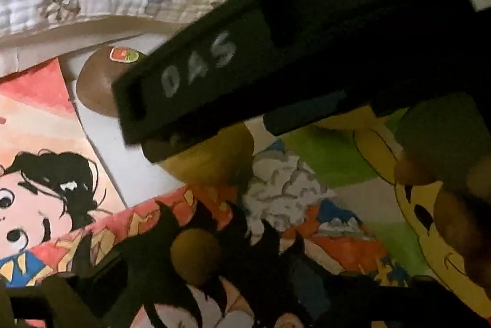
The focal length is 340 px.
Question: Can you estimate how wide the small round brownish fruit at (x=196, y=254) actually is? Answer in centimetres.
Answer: About 2.8 cm across.

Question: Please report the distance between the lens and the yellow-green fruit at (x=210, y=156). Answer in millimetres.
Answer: 195 mm or so.

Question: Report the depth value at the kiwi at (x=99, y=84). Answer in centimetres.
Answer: The depth is 22.7 cm.

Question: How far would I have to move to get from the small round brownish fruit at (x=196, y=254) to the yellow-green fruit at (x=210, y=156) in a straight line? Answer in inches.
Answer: Roughly 2.3 in in a straight line.

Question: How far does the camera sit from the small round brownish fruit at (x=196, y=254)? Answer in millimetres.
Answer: 170 mm from the camera.

